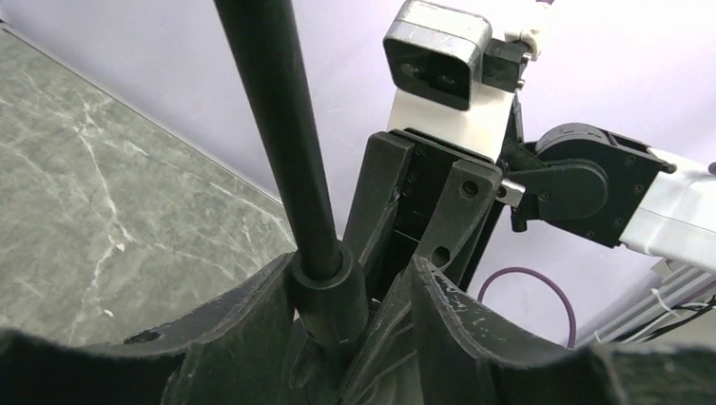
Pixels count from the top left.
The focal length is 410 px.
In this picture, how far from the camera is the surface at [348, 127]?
56.9 centimeters
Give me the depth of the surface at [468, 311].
9.0 centimeters
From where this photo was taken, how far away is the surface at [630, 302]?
59.7 centimeters
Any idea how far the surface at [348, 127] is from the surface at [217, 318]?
49.9 centimeters
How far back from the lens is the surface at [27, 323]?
31.2 centimeters
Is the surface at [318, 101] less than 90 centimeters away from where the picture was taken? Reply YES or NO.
YES
